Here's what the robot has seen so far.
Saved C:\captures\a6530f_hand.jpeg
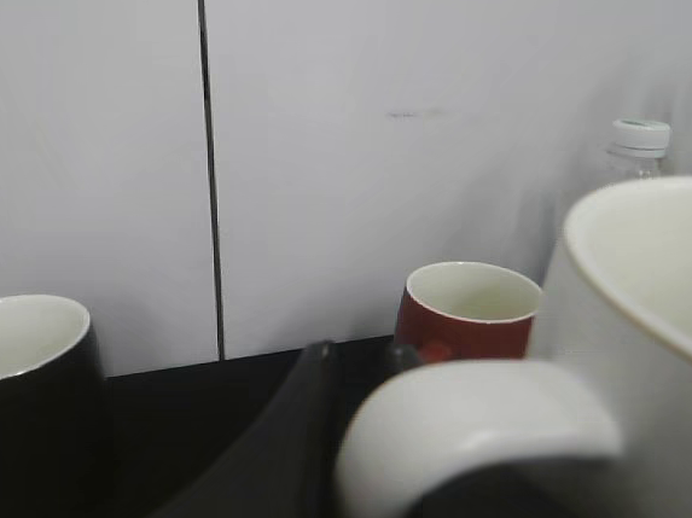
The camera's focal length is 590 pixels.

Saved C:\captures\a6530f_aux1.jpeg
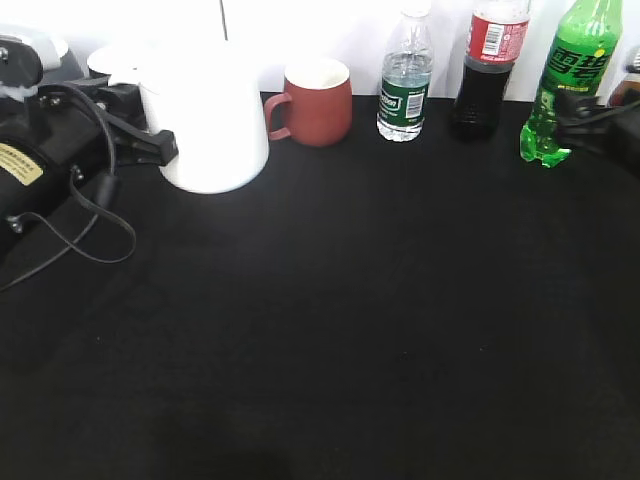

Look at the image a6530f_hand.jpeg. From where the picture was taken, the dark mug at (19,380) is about 0.26 metres away.
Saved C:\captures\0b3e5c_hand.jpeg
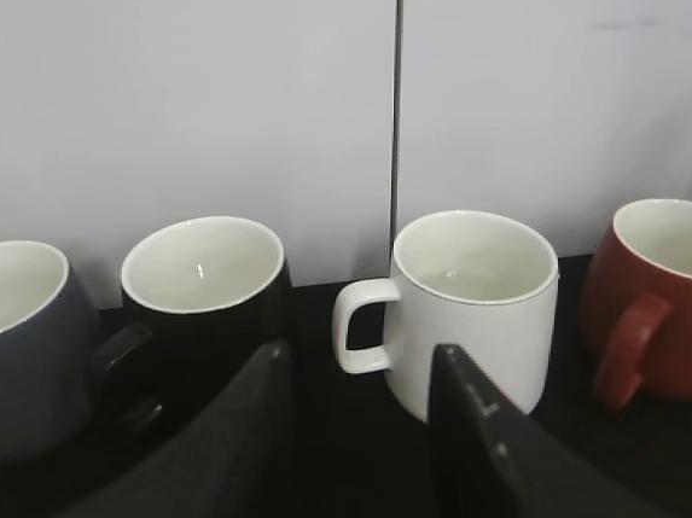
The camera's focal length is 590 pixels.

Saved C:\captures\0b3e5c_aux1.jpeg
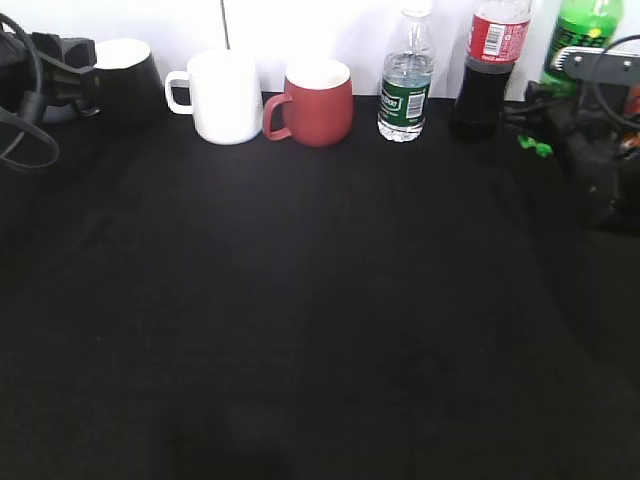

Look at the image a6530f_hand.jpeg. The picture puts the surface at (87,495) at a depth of 0.29 metres.
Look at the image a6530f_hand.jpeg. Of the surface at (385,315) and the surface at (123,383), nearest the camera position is the surface at (123,383).
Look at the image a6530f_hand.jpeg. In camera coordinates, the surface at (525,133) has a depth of 0.42 metres.
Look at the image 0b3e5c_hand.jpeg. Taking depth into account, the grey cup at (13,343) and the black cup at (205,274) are 0.10 metres apart.
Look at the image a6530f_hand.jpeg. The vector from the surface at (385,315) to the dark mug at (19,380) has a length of 0.25 metres.
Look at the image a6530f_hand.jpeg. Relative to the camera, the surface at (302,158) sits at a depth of 0.38 metres.
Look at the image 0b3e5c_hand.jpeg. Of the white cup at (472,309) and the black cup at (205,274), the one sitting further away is the black cup.
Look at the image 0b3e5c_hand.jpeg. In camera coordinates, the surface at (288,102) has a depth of 0.33 metres.
